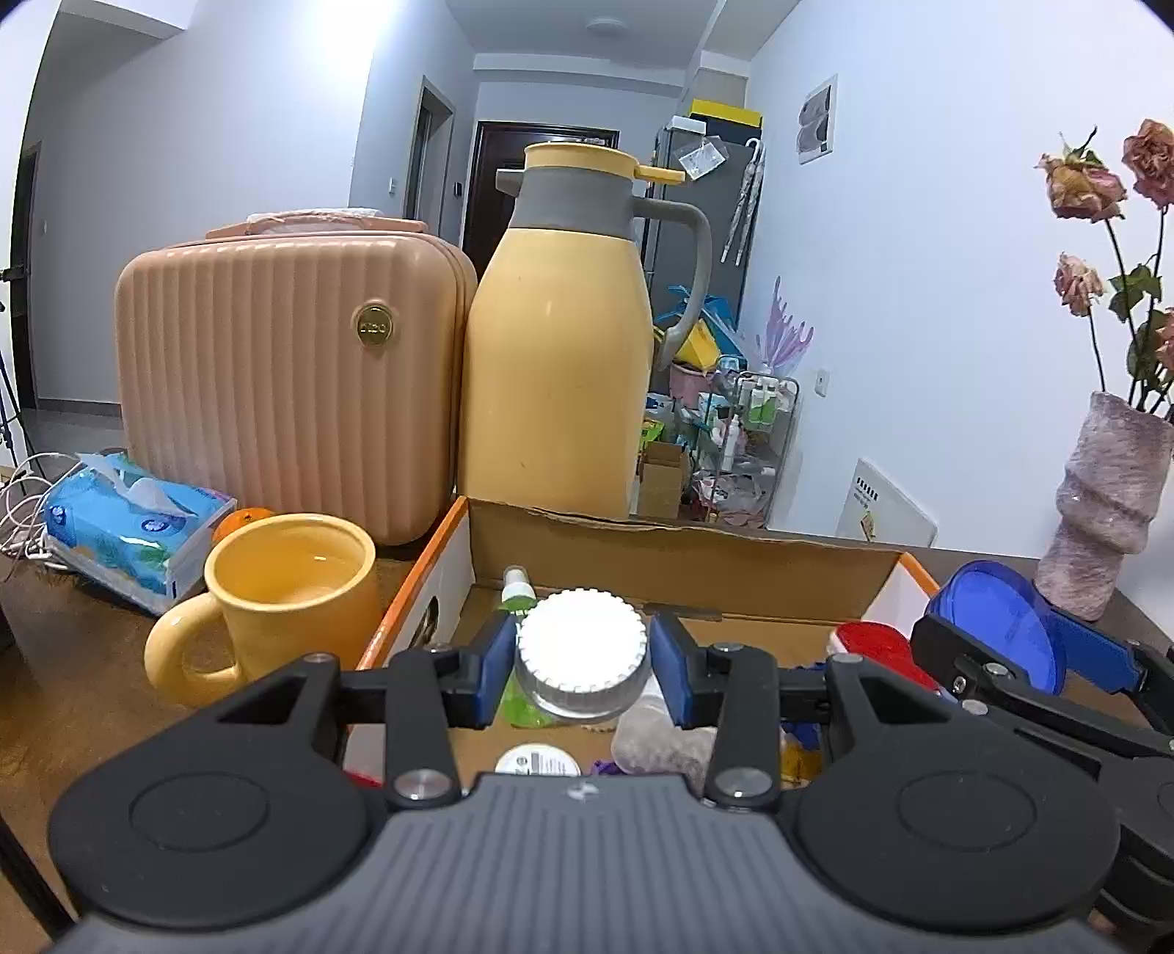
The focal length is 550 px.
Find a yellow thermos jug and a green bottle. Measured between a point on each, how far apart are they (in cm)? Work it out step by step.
Yellow thermos jug: pixel (561, 346), depth ≈ 34.5 cm
Green bottle: pixel (516, 588), depth ≈ 34.3 cm
Offset across the image ≈ 15.7 cm
Depth offset = 34.5 - 34.3 = 0.2 cm
Distance = √(offset across the image² + depth offset²) = √(15.7² + 0.2²) = 15.7 cm
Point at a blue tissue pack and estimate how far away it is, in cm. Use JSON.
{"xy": [132, 528], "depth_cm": 26.6}
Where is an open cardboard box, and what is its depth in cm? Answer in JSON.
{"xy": [683, 555], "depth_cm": 37.0}
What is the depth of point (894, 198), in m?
1.21
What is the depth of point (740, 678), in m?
0.09
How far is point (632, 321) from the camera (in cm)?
36.0
